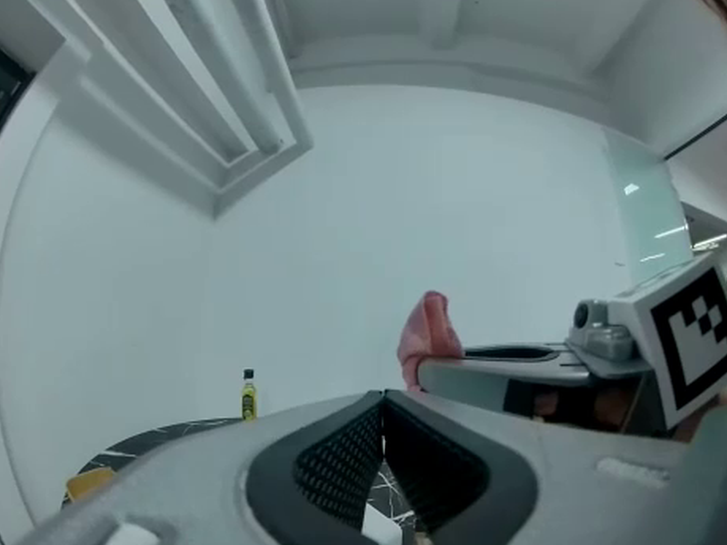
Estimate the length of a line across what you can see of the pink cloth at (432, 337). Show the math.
True size ≈ 4.2 cm
Edge pixels: (398, 349), (454, 331)
Size in pixels = sqrt((454 - 398)^2 + (349 - 331)^2) = 59 px
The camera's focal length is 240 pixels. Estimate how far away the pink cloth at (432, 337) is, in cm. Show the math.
Depth = focal length * true size / size in pixels = 240 * 4.2 / 59 = 17.1 cm
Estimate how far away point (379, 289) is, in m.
1.076
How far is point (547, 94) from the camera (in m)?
1.361
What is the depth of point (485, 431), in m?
0.068
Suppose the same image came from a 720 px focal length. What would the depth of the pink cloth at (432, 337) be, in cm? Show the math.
Depth = focal length * true size / size in pixels = 720 * 4.2 / 59 = 51.3 cm
